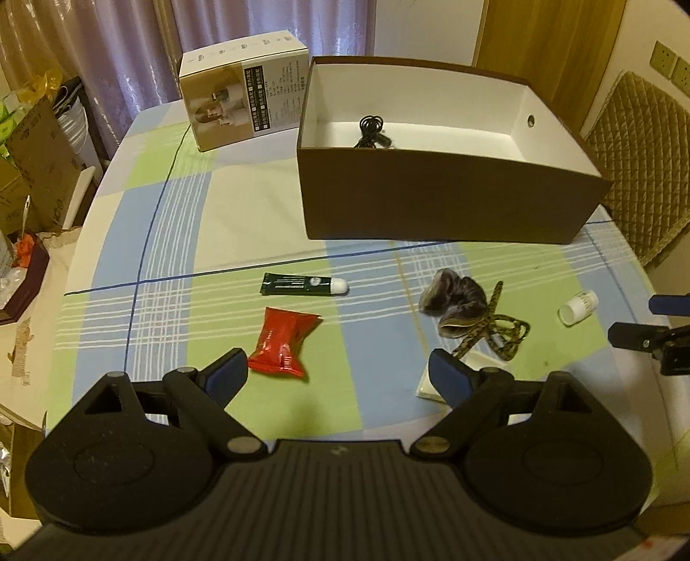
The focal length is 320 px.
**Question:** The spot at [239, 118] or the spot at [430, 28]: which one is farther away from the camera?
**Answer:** Given the spot at [239, 118] and the spot at [430, 28], the farther one from the lens is the spot at [430, 28].

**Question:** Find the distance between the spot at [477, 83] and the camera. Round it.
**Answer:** Measured from the camera, the spot at [477, 83] is 39 cm away.

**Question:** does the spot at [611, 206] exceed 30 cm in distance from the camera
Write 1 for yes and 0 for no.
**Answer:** 1

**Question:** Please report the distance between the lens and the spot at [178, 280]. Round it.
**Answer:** The picture puts the spot at [178, 280] at a depth of 31 cm.

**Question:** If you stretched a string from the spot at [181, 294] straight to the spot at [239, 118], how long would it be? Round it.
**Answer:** The vector from the spot at [181, 294] to the spot at [239, 118] has a length of 27 cm.

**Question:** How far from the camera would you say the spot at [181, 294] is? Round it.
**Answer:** The camera is separated from the spot at [181, 294] by 31 cm.

